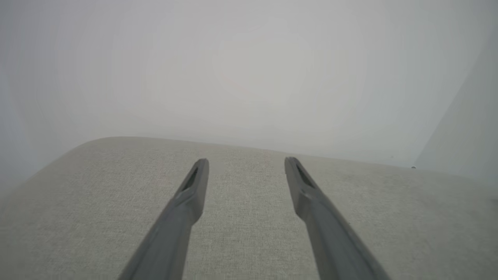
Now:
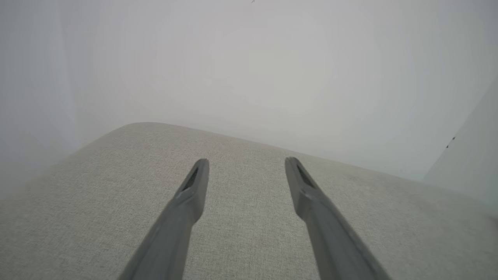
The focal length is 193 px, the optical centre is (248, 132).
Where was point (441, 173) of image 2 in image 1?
[432, 154]
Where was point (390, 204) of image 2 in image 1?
[393, 205]
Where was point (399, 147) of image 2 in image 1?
[389, 132]
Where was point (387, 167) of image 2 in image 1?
[379, 155]
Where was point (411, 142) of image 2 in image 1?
[400, 127]
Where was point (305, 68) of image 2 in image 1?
[283, 57]
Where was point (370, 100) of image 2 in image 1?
[356, 87]
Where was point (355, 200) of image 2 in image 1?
[355, 208]
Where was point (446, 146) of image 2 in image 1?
[436, 126]
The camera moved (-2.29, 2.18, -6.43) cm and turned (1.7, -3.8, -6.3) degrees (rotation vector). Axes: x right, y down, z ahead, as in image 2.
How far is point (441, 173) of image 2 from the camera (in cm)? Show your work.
Match in image 1: (432, 154)
Lens distortion: too large to triangulate
Depth ~ 72.1 cm
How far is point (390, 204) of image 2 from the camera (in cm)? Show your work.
Match in image 1: (393, 205)
Lens distortion: small
Without the rotation = (393, 205) rotated by (-1.7, 3.8, 6.3) degrees = (406, 233)
Shift in y = 233 - 204 = 29 px
Pixels from centre = 233 - 132 = 101 px
Depth = (focal length * move down - pixels from centre * move ahead) / shift = (193 * 2.18 - 101 * (-6.43)) / 29 = (420.74 - (-649.43)) / 29 = 1070.17 / 29 = 36.9 cm
